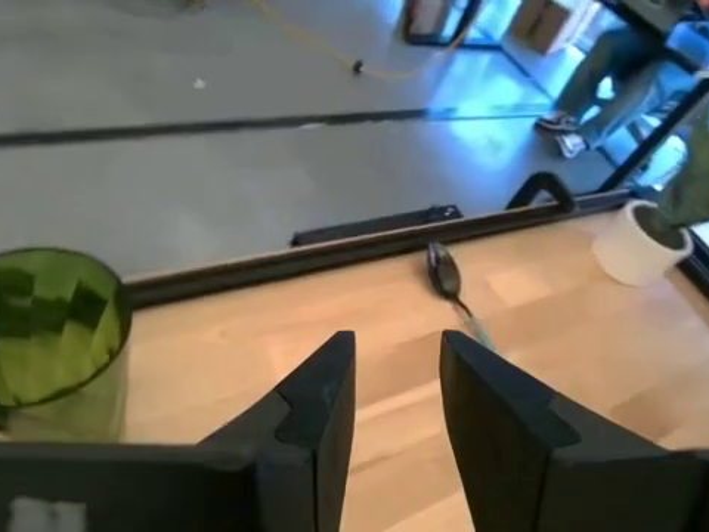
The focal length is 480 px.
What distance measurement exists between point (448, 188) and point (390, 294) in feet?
5.41

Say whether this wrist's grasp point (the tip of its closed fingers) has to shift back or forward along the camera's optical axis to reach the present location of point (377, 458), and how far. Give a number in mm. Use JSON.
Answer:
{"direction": "forward", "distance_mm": 287}

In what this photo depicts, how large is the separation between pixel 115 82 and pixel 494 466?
218.8cm

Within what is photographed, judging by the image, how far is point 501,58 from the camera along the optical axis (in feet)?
10.19

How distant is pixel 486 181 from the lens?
219.7 centimetres

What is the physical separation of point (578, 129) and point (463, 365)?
9.065 ft

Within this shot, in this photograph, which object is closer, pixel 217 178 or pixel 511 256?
pixel 511 256

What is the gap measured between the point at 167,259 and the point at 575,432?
58.47 inches

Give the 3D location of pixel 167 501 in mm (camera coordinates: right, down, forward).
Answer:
(-14, 18, 36)

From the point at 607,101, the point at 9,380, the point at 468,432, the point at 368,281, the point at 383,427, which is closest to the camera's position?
the point at 468,432

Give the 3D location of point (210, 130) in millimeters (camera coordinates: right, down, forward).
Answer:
(-561, -526, 1857)

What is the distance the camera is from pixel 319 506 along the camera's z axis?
6.0 centimetres

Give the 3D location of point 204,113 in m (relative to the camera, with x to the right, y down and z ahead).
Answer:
(-0.606, -0.617, 1.925)

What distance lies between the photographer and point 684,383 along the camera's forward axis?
21.83 inches

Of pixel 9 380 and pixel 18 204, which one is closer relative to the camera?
pixel 9 380

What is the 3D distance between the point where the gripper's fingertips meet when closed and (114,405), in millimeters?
223

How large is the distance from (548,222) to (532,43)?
2.50 m

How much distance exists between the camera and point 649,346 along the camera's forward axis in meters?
0.57

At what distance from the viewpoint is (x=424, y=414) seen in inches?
17.10

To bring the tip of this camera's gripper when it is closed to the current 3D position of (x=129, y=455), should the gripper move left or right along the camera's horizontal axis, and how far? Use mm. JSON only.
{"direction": "left", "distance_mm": 26}

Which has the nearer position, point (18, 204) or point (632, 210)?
point (632, 210)

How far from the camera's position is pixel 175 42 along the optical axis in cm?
217.1

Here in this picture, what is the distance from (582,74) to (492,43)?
914 millimetres

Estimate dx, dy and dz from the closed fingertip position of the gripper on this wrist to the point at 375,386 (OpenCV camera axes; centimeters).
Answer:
(1.1, 9.0, 32.8)

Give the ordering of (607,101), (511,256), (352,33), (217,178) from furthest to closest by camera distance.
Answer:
(352,33) → (607,101) → (217,178) → (511,256)

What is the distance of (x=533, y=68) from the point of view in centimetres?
289.4

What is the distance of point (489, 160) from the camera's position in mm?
2310
